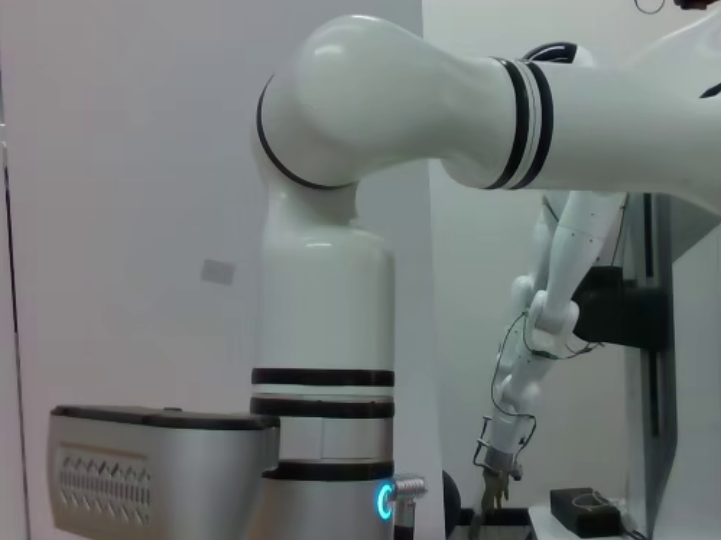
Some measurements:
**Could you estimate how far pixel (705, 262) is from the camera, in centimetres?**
Looks like 193.8 cm.

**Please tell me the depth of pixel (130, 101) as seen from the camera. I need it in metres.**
Maybe 0.824 m.

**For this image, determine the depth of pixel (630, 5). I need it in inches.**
That's 99.4 in.

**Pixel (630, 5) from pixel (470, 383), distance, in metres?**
Approximately 1.191 m.

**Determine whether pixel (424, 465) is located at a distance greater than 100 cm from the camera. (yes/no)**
No.

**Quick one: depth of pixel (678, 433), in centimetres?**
Close to 198.7 cm.

